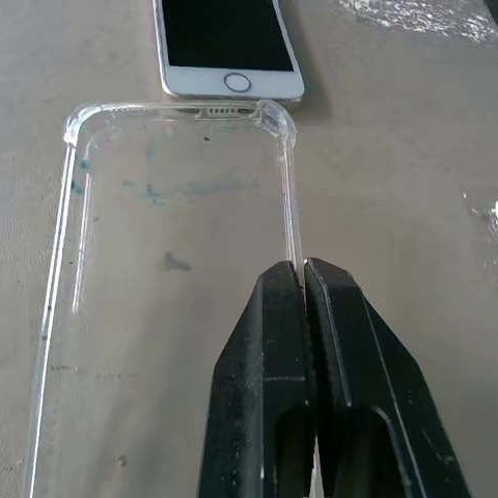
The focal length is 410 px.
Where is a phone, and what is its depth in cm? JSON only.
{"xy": [221, 47], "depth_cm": 17.1}
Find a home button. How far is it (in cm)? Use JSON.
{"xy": [237, 82], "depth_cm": 16.3}
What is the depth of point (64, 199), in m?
0.13
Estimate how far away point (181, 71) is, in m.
0.16
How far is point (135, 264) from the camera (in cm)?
12.3
